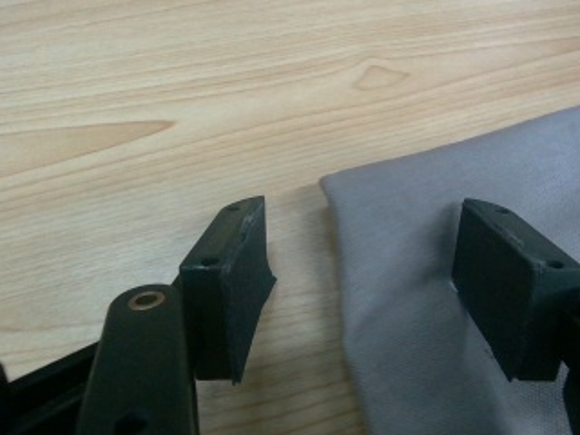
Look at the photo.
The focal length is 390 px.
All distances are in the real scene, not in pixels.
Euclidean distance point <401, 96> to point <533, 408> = 0.10 m
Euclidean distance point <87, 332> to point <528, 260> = 0.10 m
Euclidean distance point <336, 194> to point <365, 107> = 0.04 m
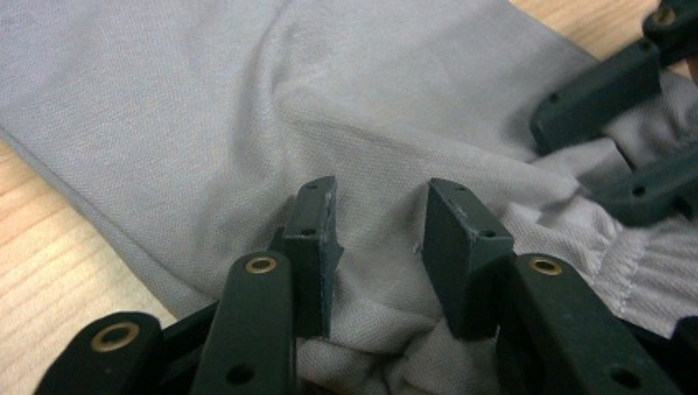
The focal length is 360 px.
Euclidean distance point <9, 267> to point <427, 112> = 0.14 m
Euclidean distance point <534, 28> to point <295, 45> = 0.11 m
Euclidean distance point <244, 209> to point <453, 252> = 0.05 m
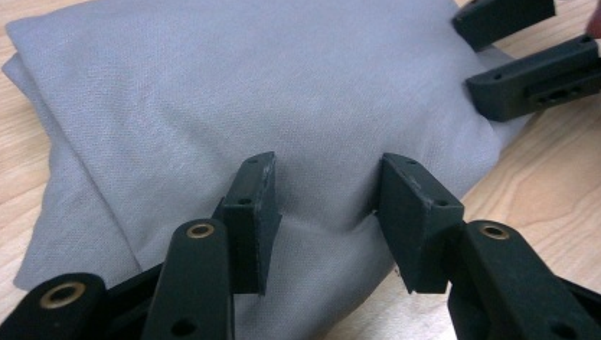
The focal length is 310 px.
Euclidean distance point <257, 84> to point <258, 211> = 0.05 m
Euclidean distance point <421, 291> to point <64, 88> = 0.12 m
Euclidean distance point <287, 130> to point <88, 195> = 0.06 m
